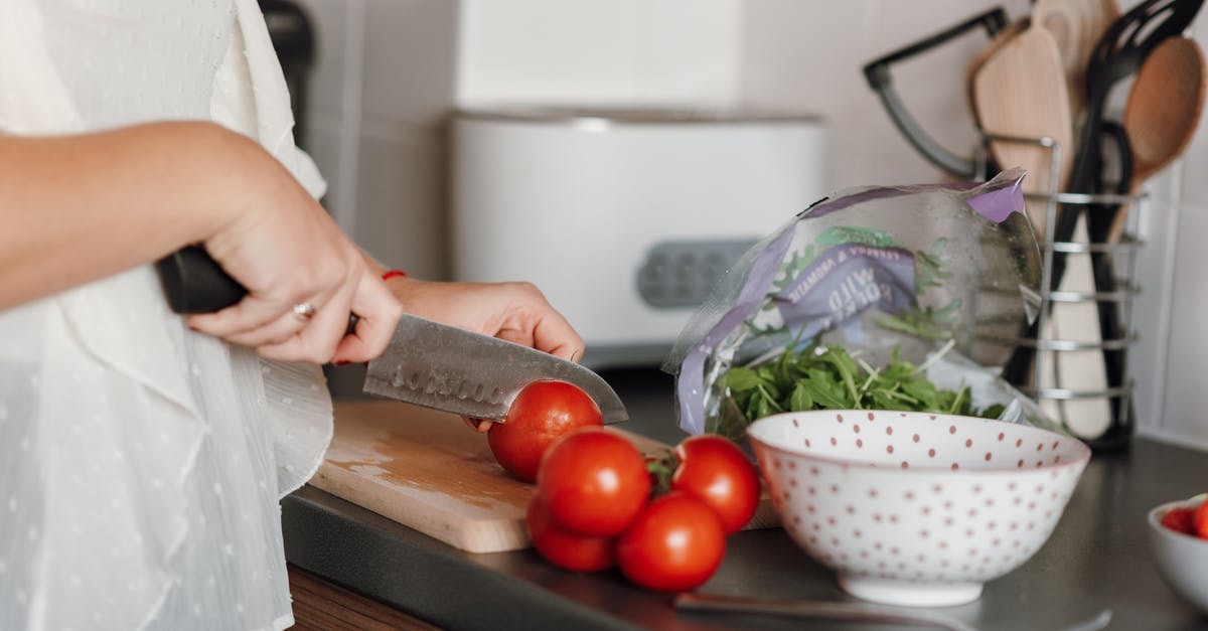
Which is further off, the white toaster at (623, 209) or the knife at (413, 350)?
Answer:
The white toaster
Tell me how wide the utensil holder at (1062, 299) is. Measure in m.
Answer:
~0.104 m
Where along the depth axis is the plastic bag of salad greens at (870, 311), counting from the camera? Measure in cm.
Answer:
~138.0 cm
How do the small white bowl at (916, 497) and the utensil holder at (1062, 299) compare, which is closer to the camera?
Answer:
The small white bowl
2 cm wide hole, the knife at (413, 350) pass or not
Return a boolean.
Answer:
False
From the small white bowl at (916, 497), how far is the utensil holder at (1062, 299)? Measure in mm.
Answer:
~427 mm
